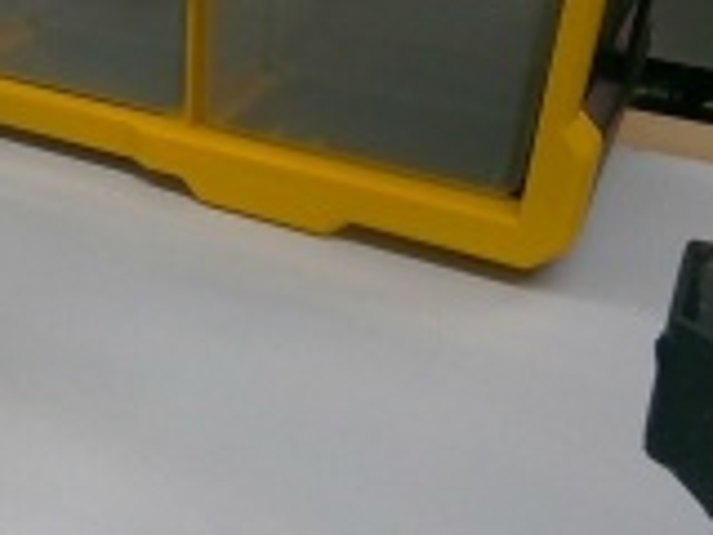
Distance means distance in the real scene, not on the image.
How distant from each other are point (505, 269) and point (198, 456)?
136 mm

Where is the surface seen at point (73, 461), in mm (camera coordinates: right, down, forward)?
(-71, 49, 236)

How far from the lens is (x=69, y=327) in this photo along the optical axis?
0.281 m

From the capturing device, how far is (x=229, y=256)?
1.065 ft

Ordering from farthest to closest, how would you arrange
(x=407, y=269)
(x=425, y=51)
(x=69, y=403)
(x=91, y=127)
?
(x=91, y=127) → (x=407, y=269) → (x=425, y=51) → (x=69, y=403)

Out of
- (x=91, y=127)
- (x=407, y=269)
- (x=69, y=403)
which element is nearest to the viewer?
(x=69, y=403)

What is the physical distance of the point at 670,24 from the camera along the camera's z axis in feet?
5.924

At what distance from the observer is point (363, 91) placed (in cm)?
32.4

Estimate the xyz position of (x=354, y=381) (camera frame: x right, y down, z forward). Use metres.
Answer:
(-0.002, 0.031, 0.277)

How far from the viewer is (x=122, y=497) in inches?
8.97

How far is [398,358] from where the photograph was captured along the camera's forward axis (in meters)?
0.288

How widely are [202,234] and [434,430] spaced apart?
11.6 cm

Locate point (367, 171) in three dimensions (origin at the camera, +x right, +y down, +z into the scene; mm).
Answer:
(3, -32, 333)

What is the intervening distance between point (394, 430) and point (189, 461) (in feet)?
0.180

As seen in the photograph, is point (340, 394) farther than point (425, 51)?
No

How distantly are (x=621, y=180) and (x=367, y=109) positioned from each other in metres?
0.125

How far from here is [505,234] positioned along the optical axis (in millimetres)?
317

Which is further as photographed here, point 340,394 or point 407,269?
point 407,269

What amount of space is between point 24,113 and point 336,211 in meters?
0.135

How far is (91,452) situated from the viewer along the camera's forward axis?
0.239m

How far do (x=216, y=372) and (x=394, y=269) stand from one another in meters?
0.081

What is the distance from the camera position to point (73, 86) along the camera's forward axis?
0.365 meters

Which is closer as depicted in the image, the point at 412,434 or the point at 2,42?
the point at 412,434
